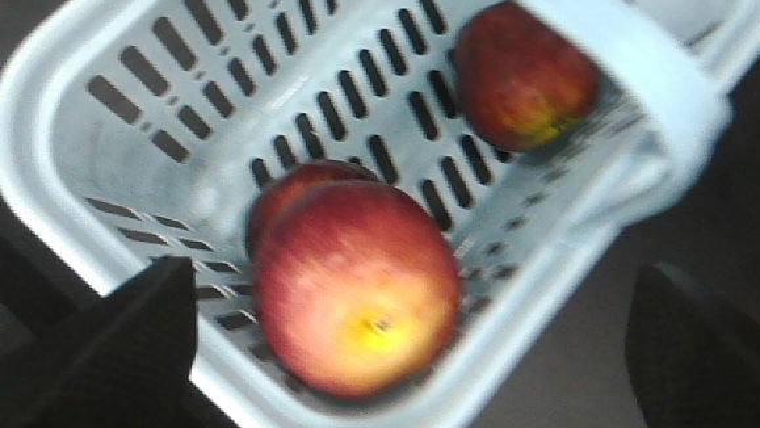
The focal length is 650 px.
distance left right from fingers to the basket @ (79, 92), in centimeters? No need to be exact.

left by 12

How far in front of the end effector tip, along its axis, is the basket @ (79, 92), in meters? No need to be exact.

0.12

